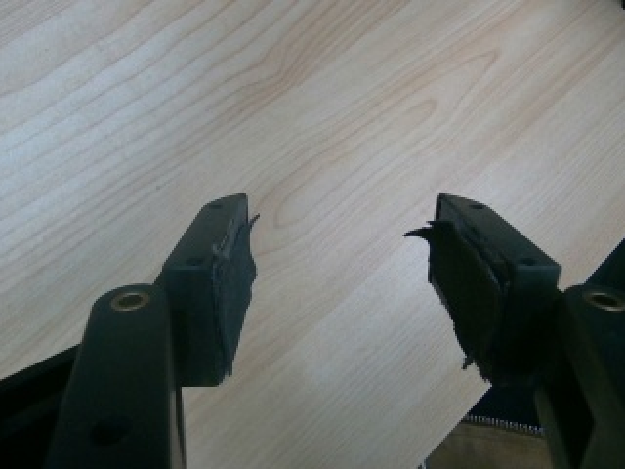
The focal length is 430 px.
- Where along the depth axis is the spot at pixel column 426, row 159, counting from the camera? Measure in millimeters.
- Roughly 213 mm from the viewpoint.
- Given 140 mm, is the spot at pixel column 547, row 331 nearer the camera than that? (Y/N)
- Y
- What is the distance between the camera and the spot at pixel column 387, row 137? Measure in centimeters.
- Estimated at 20.9 cm.
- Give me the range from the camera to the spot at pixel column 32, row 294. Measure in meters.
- Looks like 0.169 m.
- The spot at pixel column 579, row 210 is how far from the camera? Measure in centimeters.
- I'd say 23.1 cm.
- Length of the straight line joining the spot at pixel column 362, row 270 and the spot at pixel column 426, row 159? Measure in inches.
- It comes to 2.6 in.
